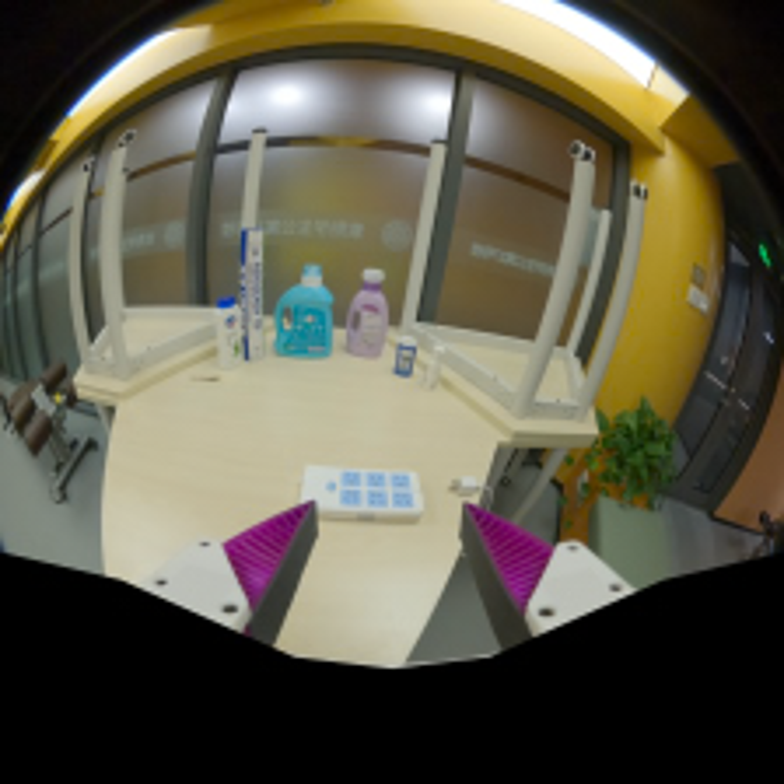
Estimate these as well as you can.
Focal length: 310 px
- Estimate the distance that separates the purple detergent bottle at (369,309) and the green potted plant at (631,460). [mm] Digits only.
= 1126
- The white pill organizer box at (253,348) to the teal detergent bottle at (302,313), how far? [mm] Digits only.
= 179
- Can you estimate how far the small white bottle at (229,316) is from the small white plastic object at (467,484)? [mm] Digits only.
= 715
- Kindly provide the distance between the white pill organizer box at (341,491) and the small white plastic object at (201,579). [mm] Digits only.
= 429
